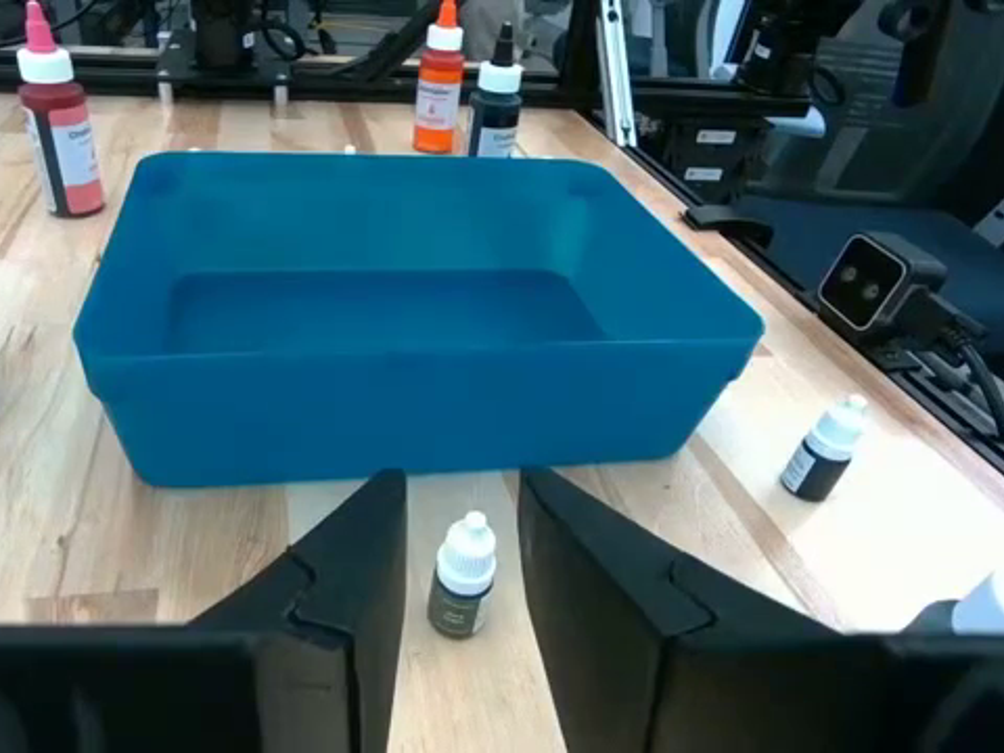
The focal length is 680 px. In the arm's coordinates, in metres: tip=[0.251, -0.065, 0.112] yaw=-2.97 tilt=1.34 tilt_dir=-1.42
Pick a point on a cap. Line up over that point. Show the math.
Cap: at (465, 565)
Going straight down, the gripper lands: below the picture
Error right in the picture: about 0.014 m
Error up in the picture: about 0.058 m
Picture right, in the arm's axes = (cos(yaw), sin(yaw)) = (cos(-2.97), sin(-2.97)) = (-0.985, -0.171)
Picture up, in the arm's axes = (-sin(yaw), cos(yaw)) = (0.171, -0.985)
Move = error right * picture right + error up * picture up = 0.014 * (-0.985, -0.171) + 0.058 * (0.171, -0.985) = (-0.004, -0.060) m
Goal = tip + move = (0.251, -0.065) + (-0.004, -0.060) = (0.247, -0.125) m
Distance to move = sqrt((-0.004)^2 + (-0.060)^2) = 0.060 m
Lined up before moving (within 0.02 m)? 0.060 >= 0.02, so no
